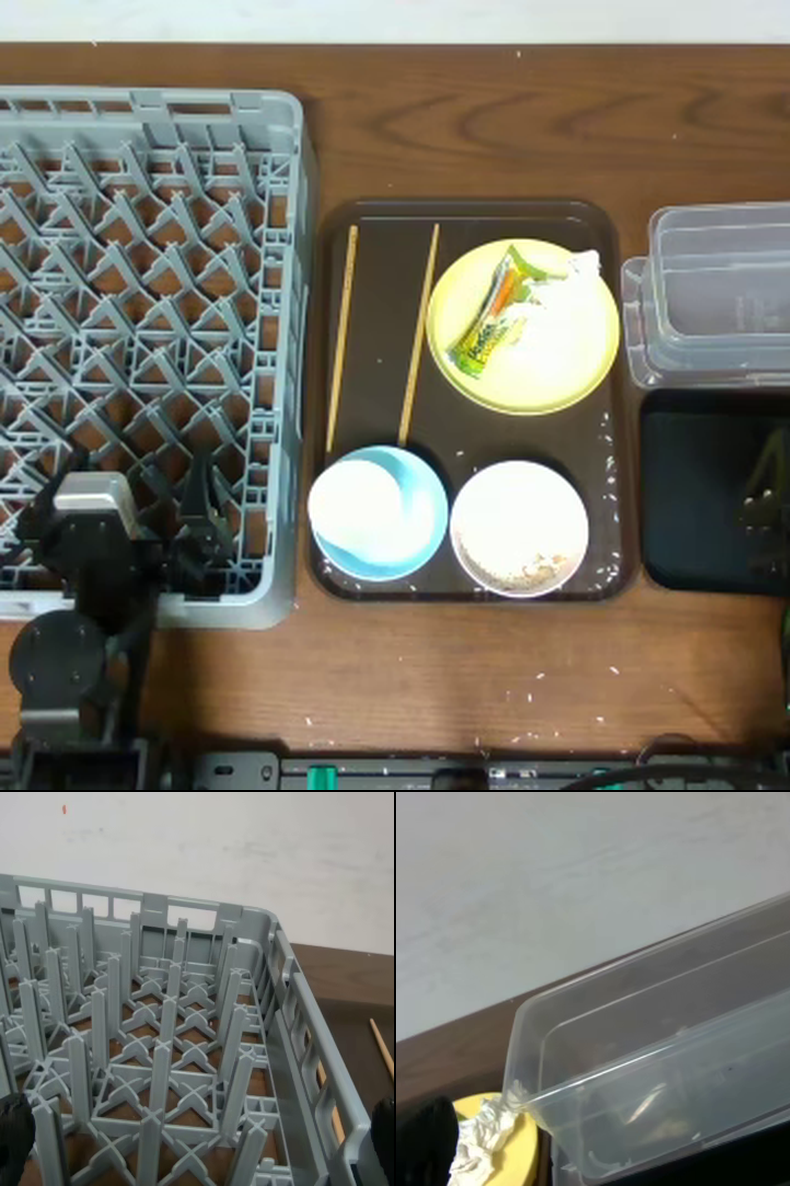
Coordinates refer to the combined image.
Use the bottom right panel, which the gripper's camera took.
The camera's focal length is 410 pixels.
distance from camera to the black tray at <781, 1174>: 23.5 centimetres
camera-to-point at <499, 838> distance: 55.2 centimetres
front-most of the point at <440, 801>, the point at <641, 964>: the point at <641, 964>
